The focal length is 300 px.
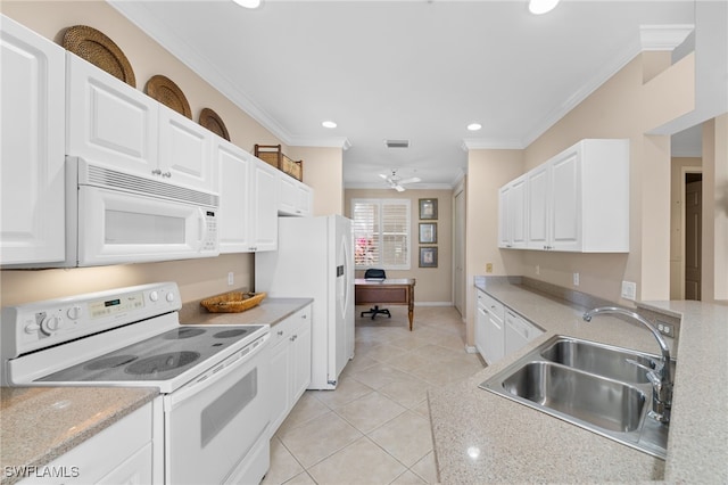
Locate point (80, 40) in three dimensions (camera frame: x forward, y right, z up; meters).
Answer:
(1.42, -1.35, 0.96)

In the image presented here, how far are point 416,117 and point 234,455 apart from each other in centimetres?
317

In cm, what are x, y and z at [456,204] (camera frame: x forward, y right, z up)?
(626, 194, 80)

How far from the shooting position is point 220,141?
202 cm

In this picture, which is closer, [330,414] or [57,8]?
[57,8]

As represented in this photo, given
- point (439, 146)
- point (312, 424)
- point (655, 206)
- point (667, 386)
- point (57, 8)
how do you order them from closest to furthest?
point (667, 386), point (57, 8), point (655, 206), point (312, 424), point (439, 146)

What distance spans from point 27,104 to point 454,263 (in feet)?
20.9

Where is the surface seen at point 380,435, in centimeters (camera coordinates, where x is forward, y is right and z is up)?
(225, 12, -145)

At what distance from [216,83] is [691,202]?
627 cm

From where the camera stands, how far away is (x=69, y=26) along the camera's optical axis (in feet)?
4.63

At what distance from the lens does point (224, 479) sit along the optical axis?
4.71ft

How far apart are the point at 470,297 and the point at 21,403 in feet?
12.8

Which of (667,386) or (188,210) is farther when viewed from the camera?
(188,210)

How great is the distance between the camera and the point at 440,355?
381cm

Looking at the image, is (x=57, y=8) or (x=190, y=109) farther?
(x=190, y=109)

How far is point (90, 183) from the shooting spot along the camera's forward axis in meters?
1.12

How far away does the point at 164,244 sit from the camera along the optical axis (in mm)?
1475

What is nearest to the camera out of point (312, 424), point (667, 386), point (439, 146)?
point (667, 386)

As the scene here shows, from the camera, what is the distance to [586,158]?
2.12 m

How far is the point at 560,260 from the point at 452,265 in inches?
144

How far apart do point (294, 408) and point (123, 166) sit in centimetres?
227

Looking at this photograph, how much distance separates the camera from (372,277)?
6.30 meters

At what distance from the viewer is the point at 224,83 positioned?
2.50m
